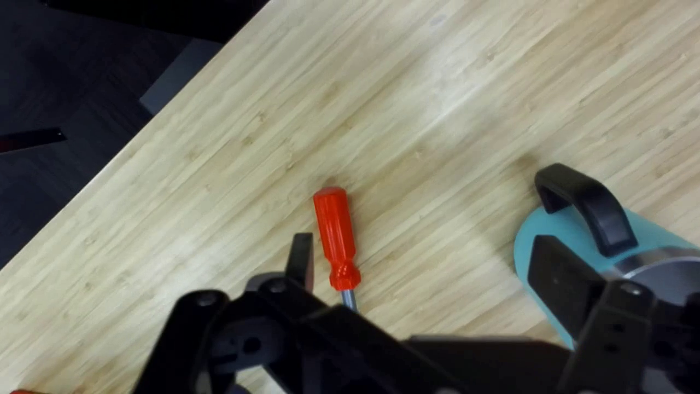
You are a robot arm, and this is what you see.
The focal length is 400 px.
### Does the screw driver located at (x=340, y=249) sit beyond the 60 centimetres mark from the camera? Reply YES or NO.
NO

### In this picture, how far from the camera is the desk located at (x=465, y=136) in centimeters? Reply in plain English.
31.4 centimetres or so.

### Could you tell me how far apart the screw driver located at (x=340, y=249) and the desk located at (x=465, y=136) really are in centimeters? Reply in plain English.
I get 13.2 centimetres.

